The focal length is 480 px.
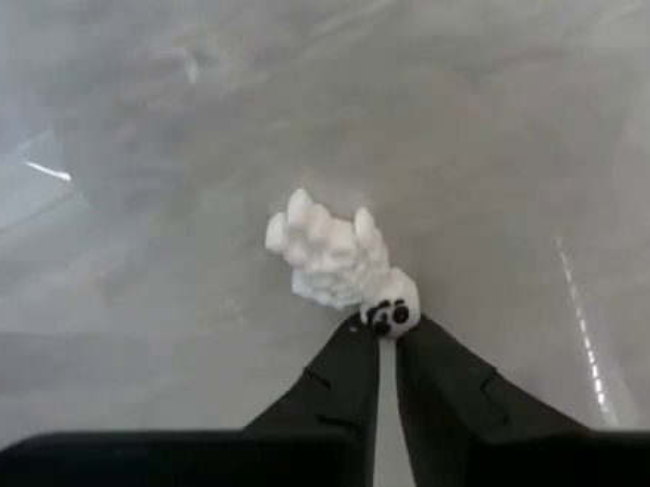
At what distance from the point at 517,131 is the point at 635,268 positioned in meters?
0.033

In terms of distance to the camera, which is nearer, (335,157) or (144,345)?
(335,157)

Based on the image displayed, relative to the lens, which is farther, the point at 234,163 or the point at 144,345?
the point at 144,345

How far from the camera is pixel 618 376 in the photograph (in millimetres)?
95

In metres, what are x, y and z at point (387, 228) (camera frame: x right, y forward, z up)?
(0.011, 0.083, 0.003)

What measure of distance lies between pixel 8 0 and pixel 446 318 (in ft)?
0.287

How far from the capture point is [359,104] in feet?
0.244

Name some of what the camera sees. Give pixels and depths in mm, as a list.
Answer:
- tiny white skeleton-like trinket (336, 258): 81 mm

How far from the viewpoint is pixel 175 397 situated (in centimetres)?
10.4

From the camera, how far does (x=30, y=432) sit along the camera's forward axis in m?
0.118

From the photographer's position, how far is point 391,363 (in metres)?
0.097

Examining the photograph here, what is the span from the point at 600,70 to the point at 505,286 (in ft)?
0.124

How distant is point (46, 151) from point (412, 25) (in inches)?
2.47

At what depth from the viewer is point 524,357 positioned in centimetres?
9.2

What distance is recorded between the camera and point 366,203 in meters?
0.081

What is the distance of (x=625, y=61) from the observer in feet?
0.230

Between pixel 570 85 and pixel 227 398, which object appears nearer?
pixel 570 85

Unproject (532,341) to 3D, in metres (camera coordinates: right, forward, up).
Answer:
(0.040, 0.090, -0.019)
